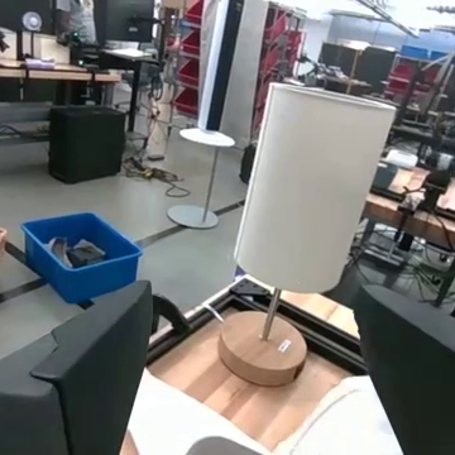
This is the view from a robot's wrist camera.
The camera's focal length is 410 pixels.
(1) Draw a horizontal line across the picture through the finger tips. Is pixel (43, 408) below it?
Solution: yes
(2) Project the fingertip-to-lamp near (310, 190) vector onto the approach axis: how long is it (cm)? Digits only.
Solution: 37.0
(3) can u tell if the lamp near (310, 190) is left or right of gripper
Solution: right
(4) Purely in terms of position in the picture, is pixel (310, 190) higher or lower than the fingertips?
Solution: higher
